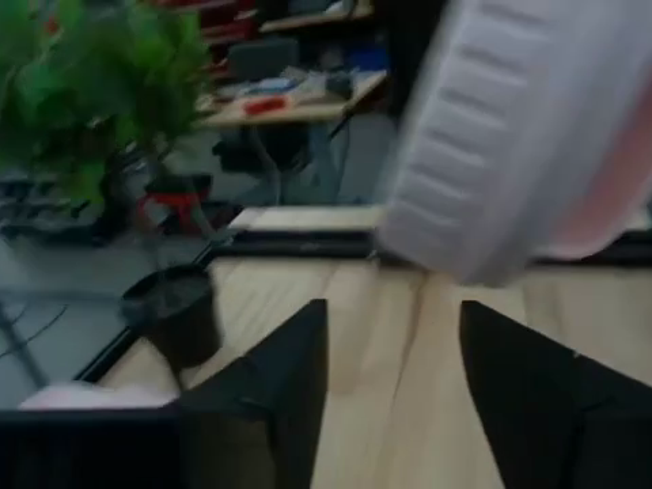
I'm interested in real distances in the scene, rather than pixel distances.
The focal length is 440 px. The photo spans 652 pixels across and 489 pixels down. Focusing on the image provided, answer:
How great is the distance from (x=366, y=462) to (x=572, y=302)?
34.8 cm

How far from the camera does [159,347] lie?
1.818 ft

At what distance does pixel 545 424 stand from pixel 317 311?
0.05 meters

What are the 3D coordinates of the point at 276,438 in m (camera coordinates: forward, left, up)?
(0.061, 0.007, -0.027)

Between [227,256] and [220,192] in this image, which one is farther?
[220,192]

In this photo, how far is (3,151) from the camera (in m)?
0.36

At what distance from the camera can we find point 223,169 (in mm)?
2979

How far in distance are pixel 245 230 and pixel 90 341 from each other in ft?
5.76

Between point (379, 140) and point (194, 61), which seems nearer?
point (194, 61)

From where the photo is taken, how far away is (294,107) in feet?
7.02

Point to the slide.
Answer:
(557, 122)

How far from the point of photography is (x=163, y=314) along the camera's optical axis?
0.53 m

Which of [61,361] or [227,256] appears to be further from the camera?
[61,361]

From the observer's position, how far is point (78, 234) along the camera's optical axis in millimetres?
3222

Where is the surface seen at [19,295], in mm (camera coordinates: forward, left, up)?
(2772, 1851, -310)

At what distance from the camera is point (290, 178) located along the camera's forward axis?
3.09 metres

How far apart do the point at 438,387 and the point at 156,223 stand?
2.97 metres

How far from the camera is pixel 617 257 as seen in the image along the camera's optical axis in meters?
0.60
